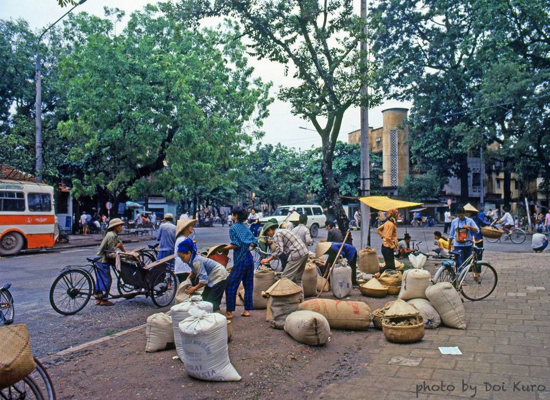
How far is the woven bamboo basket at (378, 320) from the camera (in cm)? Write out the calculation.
Edges: (380, 308), (376, 329)
Real span ≈ 28.3 cm
Span in pixels = √((380 - 376)² + (329 - 308)²) = 21 px
Focal length ≈ 440 px
Distance = focal length × real span / span in pixels = 440 × 28.3 / 21 = 593.0 cm
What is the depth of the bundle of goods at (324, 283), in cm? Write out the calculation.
Edges: (319, 274), (319, 292)
Real span ≈ 31.7 cm
Span in pixels = 292 - 274 = 18 px
Distance = focal length × real span / span in pixels = 440 × 31.7 / 18 = 774.9 cm
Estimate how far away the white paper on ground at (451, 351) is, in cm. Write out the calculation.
Edges: (439, 350), (460, 350)
Real span ≈ 23.5 cm
Span in pixels = 460 - 439 = 21 px
Distance = focal length × real span / span in pixels = 440 × 23.5 / 21 = 492.4 cm
